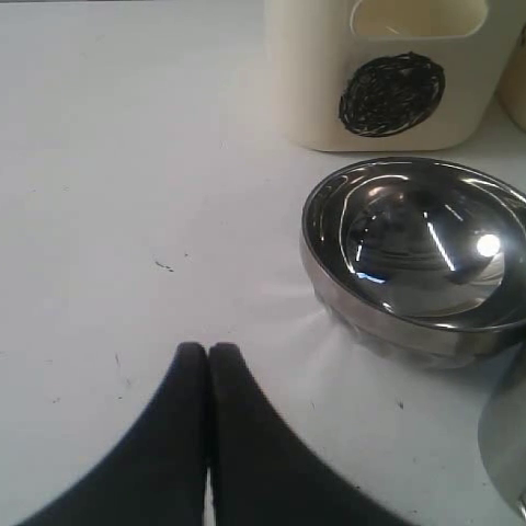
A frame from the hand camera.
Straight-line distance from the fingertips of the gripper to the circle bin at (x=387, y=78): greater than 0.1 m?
Yes.
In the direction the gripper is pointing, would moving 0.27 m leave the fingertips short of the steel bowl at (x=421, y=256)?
No.
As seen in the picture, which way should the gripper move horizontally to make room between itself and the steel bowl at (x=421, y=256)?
Left.
